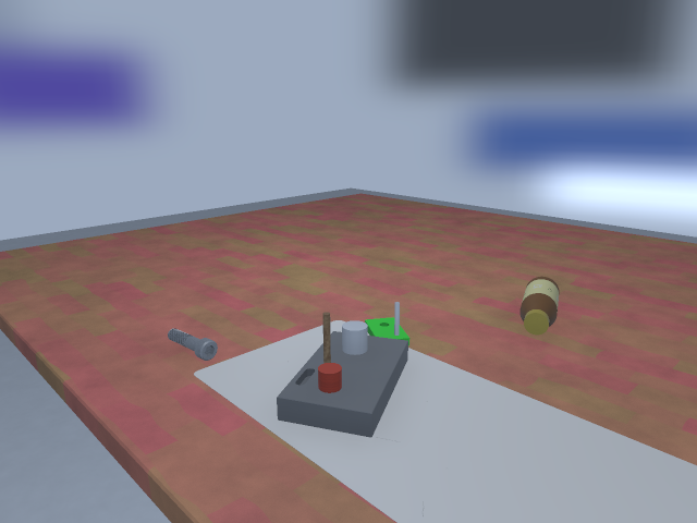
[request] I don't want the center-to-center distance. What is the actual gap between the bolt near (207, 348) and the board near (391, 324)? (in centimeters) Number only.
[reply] 19.3
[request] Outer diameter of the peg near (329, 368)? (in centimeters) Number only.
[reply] 2.3
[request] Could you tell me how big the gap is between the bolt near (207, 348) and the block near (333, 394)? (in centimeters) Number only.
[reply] 12.6
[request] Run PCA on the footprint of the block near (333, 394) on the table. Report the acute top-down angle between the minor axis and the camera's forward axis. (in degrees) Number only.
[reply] 72
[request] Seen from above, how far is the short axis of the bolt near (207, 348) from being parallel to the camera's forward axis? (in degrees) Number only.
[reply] 39
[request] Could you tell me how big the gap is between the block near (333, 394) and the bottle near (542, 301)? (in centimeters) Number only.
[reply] 16.4
